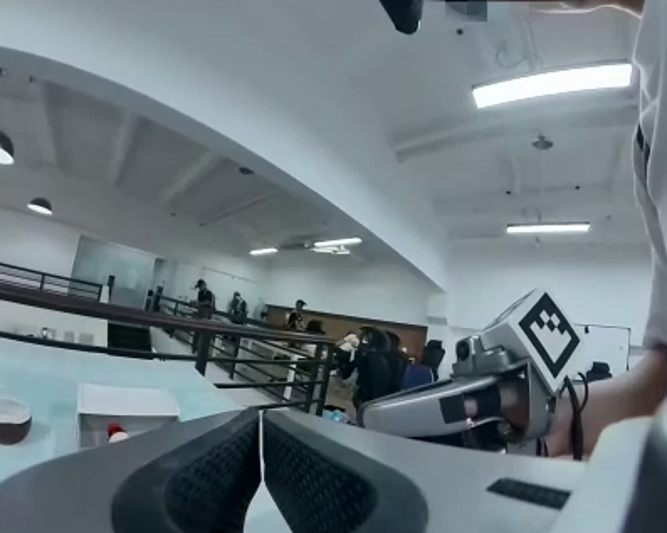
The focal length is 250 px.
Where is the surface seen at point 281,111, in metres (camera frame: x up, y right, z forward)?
(1.243, -0.355, 1.858)

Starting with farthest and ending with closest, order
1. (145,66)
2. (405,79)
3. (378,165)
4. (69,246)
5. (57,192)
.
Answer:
(69,246)
(57,192)
(378,165)
(405,79)
(145,66)

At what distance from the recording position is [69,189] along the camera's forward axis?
367.6cm

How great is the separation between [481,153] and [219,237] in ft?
18.363

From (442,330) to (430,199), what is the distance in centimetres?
252.0

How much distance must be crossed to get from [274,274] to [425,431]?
672.6 centimetres

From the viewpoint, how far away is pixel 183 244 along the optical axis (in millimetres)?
5716

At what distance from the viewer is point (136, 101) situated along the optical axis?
1.028 metres

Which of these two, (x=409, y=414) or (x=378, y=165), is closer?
(x=409, y=414)

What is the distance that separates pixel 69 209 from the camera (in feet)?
12.251

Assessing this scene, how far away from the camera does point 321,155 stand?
2215mm

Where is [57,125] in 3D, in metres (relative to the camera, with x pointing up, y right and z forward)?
(2.605, -4.348, 2.381)

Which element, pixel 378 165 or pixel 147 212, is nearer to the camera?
pixel 378 165

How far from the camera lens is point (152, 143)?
11.459 feet

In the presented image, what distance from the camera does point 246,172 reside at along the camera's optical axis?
3131 millimetres

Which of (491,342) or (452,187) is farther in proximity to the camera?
(452,187)

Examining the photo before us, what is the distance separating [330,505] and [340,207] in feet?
7.761

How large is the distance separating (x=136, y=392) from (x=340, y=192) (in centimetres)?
221.8

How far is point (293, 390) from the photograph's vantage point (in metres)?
2.655

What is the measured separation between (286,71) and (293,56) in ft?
0.872

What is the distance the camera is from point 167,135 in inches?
130.94

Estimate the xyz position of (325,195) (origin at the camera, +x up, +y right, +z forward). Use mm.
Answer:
(604, -59, 2181)

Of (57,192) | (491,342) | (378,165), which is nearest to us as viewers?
(491,342)
